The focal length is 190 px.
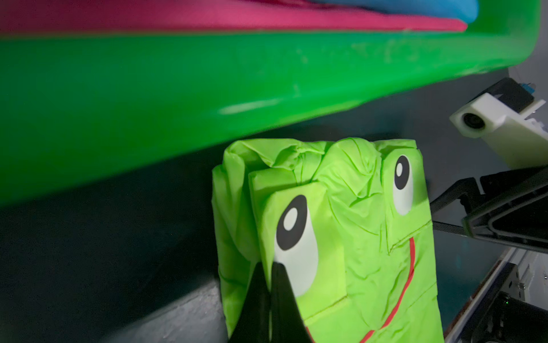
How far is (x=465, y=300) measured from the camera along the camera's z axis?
25.8 cm

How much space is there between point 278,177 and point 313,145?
0.03 m

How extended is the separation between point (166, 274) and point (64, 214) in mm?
54

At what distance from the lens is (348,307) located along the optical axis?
0.402ft

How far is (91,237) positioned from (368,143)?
0.554 ft

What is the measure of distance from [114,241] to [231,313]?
7.0 cm

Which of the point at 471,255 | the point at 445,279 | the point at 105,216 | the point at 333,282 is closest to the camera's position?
the point at 105,216

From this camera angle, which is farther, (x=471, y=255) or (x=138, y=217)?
(x=471, y=255)

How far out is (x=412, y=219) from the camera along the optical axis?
0.545ft

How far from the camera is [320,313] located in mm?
110

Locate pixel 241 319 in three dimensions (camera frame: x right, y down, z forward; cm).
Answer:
(-1.0, 4.6, 6.2)

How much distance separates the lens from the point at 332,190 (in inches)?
4.72

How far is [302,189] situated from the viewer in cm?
10.5

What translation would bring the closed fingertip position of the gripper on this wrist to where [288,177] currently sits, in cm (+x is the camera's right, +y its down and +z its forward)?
(0.9, -4.6, 0.9)

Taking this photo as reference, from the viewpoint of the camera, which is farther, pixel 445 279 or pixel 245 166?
pixel 445 279

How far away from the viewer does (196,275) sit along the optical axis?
0.365 feet

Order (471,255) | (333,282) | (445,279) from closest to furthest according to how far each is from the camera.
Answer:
(333,282)
(445,279)
(471,255)

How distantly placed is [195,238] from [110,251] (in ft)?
0.13

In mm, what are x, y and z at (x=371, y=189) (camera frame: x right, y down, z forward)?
(70, 14, 136)

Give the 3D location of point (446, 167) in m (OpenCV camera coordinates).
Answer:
(0.220, -0.002, 0.241)

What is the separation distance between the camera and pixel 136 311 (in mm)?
98

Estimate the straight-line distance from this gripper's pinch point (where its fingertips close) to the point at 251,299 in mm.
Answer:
27

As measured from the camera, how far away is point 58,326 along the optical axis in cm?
8.5

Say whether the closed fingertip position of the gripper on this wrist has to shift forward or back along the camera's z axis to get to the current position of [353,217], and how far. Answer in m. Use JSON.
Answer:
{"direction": "forward", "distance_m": 0.032}

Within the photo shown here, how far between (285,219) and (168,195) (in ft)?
0.21

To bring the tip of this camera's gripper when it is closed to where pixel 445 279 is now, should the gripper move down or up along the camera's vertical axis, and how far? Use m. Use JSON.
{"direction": "down", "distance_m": 0.077}

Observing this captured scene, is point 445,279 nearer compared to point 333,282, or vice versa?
point 333,282
